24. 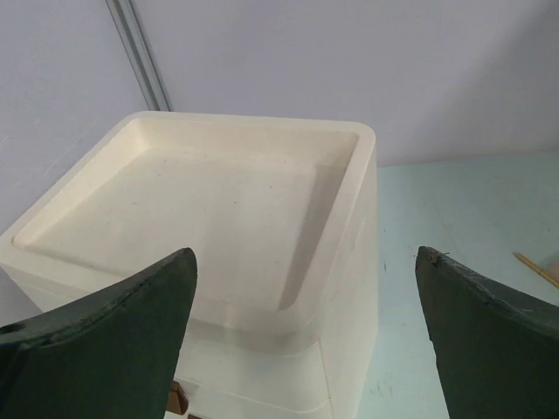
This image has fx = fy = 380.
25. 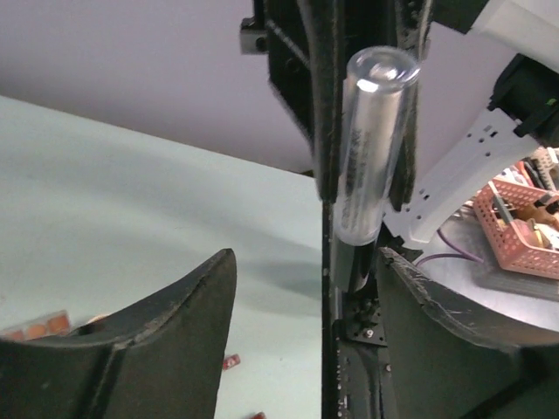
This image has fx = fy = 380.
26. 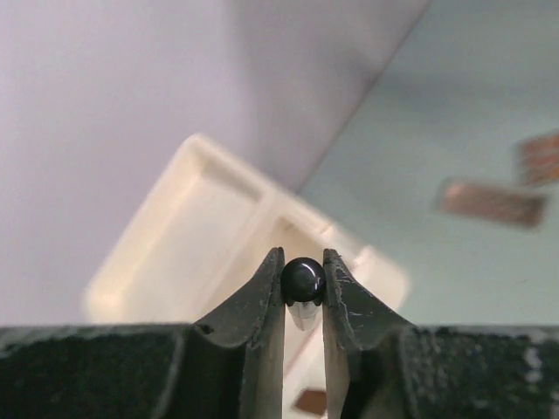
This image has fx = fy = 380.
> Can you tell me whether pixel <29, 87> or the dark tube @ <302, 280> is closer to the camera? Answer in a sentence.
The dark tube @ <302, 280> is nearer.
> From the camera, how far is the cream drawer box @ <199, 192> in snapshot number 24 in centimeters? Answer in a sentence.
It's 33.8 centimetres away.
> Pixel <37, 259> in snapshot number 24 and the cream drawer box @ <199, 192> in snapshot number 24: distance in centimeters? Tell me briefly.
Roughly 12.9 centimetres in a straight line.
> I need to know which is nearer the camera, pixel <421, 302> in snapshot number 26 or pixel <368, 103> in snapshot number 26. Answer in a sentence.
Pixel <421, 302> in snapshot number 26 is closer to the camera.
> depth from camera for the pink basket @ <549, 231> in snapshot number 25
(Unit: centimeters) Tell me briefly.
Somewhere near 75.3 centimetres.
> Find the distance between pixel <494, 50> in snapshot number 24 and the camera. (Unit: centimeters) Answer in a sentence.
The camera is 59.4 centimetres from pixel <494, 50> in snapshot number 24.
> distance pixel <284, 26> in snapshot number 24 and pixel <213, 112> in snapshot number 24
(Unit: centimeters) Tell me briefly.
Best guess: 19.9 centimetres.
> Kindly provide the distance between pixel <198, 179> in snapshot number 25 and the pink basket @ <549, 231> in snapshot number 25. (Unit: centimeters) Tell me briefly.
Somewhere around 73.3 centimetres.
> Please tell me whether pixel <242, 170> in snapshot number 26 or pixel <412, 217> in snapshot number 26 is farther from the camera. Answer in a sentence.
Pixel <412, 217> in snapshot number 26 is the more distant one.
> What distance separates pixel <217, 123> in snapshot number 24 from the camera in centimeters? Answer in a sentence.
I'd estimate 36.3 centimetres.
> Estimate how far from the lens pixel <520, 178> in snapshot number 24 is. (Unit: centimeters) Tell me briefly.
Close to 64.1 centimetres.
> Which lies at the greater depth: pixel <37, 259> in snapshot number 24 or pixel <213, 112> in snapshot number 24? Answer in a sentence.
Pixel <213, 112> in snapshot number 24 is the farther one.
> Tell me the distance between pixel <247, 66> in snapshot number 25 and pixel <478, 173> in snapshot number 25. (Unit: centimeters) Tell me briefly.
Looks like 45.1 centimetres.
